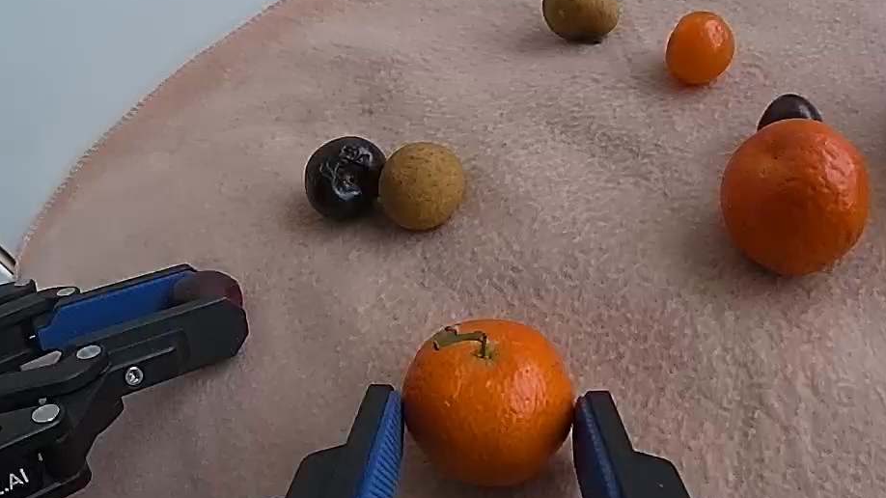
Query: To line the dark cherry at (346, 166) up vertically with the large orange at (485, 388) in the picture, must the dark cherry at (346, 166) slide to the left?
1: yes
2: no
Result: 2
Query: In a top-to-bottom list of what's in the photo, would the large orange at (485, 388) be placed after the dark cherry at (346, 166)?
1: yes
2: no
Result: 1
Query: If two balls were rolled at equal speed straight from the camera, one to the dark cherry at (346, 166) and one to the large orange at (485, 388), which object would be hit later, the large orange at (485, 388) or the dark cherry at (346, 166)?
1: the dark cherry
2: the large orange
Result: 1
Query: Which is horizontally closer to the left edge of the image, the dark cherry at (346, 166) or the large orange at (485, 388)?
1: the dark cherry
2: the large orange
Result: 1
